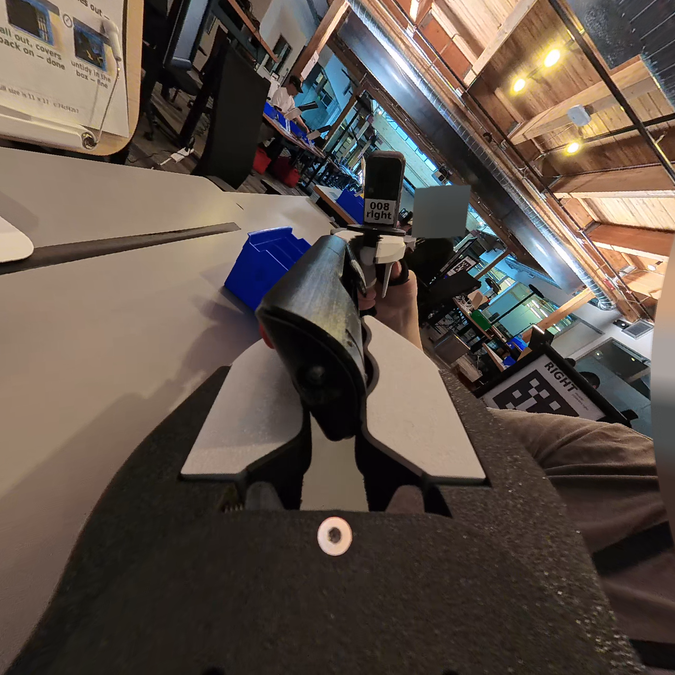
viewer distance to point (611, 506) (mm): 334
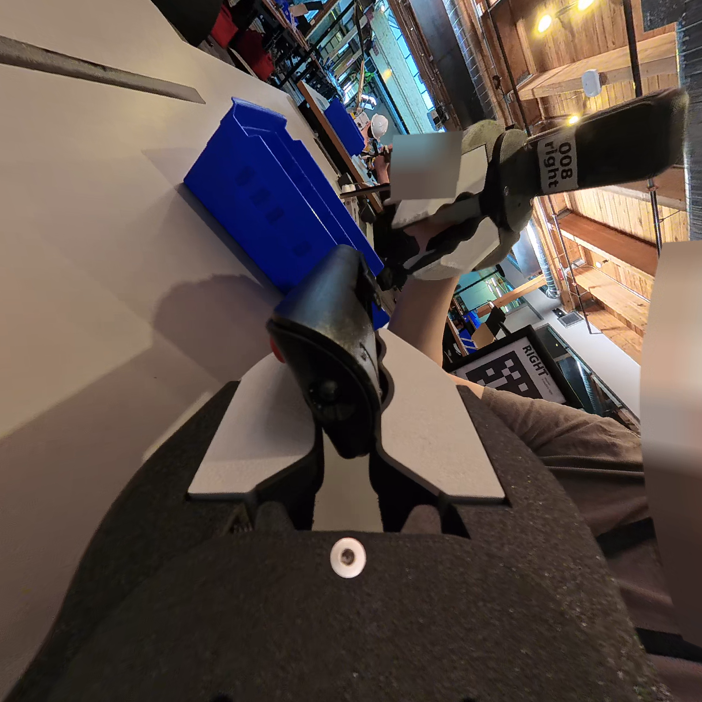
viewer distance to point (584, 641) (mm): 41
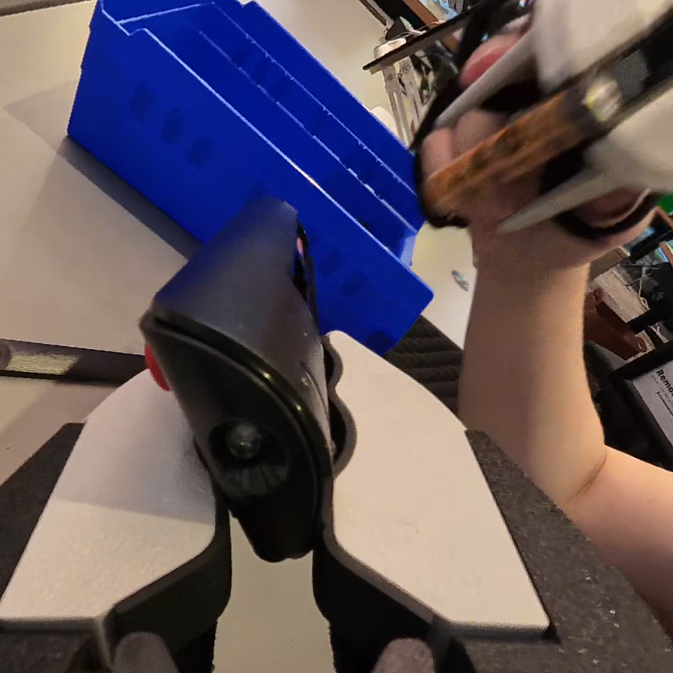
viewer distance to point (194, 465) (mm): 81
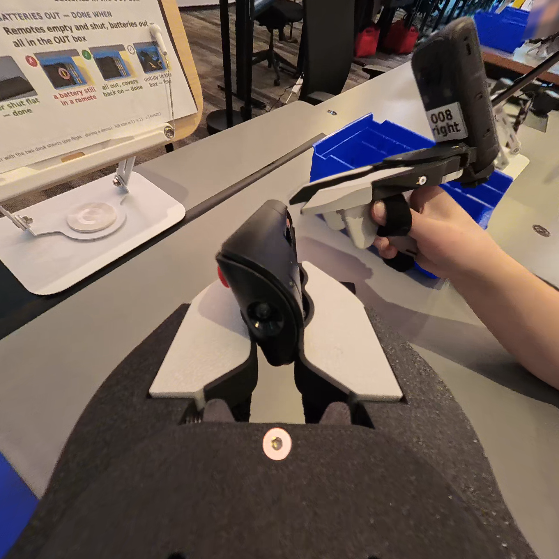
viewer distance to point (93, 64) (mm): 213
